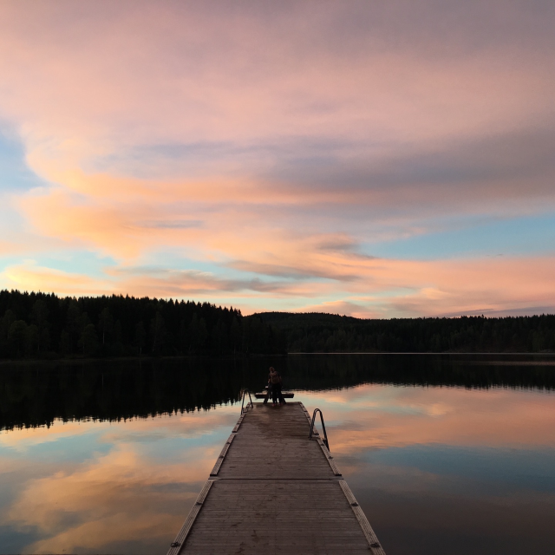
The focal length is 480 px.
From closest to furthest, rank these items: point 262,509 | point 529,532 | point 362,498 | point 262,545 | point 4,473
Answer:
point 262,545 → point 262,509 → point 529,532 → point 362,498 → point 4,473

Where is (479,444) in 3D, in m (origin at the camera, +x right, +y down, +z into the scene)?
(11.21, 9.24, 26.73)

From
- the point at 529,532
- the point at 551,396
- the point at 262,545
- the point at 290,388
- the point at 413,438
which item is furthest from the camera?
the point at 290,388

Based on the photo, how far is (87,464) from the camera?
22.2 metres

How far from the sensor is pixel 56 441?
88.0ft

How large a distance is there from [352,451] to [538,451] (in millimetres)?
9758

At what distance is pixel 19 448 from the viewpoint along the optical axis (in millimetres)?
25031

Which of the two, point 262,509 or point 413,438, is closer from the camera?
point 262,509

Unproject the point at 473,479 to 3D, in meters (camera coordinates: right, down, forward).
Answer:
(8.01, 8.30, 19.78)

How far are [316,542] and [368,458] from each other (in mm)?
13838

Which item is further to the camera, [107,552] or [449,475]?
[449,475]

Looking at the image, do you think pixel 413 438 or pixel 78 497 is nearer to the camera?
pixel 78 497

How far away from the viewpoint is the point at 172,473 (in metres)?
20.9

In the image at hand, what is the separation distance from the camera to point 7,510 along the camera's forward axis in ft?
52.7

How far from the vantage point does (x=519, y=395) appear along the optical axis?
159ft

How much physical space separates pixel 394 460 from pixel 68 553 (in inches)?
583

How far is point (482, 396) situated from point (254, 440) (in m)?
34.9

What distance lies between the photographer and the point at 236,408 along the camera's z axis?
132 feet

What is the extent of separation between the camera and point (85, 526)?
14859mm

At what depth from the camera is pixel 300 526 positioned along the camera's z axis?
11.0 meters

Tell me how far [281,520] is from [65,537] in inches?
279

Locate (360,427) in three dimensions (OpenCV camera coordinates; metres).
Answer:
(5.43, 9.86, 31.64)

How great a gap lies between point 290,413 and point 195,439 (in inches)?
229
